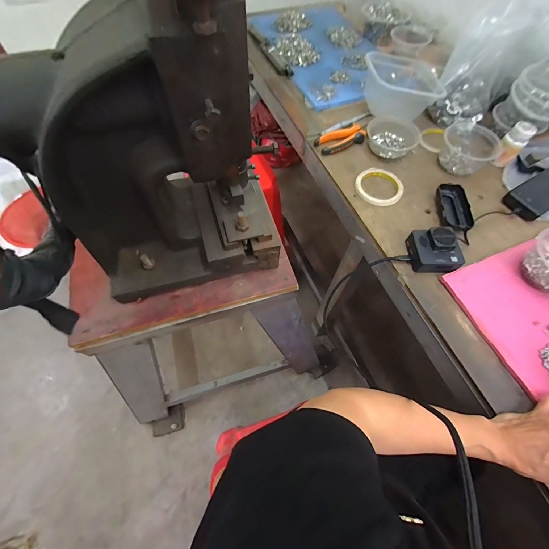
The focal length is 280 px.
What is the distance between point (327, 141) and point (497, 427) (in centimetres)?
59.8

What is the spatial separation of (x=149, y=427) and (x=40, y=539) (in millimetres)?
392

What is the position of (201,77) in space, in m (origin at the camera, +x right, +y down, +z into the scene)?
(-0.068, -0.183, 0.258)

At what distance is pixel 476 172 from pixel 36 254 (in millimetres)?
801

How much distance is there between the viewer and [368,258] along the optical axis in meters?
0.567

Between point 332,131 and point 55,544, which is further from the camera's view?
point 55,544

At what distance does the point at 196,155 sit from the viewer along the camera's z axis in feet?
1.076

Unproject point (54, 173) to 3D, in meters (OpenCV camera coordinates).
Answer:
(-0.243, -0.112, 0.307)

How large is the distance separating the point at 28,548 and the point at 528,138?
1.679m

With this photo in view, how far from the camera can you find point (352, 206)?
56.5 cm

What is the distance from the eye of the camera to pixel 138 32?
0.230m

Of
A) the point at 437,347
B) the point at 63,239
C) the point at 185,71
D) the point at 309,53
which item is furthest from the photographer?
the point at 309,53

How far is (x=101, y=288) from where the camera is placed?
50.4 centimetres

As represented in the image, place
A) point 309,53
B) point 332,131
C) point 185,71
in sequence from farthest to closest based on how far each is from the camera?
point 309,53
point 332,131
point 185,71

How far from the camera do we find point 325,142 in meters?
0.633

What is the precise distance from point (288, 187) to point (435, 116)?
2.668 ft

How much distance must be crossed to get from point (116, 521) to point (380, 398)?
1.018 metres

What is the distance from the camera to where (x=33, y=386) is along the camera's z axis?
101.7cm

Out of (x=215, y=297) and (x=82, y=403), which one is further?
(x=82, y=403)

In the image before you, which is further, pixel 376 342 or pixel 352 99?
pixel 376 342

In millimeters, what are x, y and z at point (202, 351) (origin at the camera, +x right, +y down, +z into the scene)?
(-283, 301, 1086)

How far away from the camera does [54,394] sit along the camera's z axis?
101.3 cm

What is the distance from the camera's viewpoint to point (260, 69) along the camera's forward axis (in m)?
0.789
